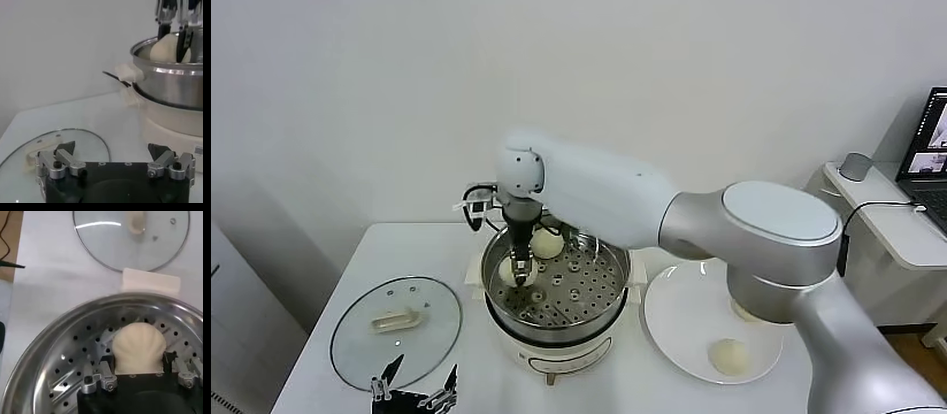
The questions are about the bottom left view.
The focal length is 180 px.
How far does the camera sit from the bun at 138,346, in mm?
around 216 mm

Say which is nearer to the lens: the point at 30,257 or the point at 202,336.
the point at 202,336

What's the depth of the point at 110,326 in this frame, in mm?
around 279 mm

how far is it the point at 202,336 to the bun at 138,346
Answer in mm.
around 107 mm

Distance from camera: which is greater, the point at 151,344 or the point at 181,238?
the point at 181,238

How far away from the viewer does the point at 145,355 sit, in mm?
around 212 mm

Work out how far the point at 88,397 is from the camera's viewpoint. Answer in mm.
around 139 mm

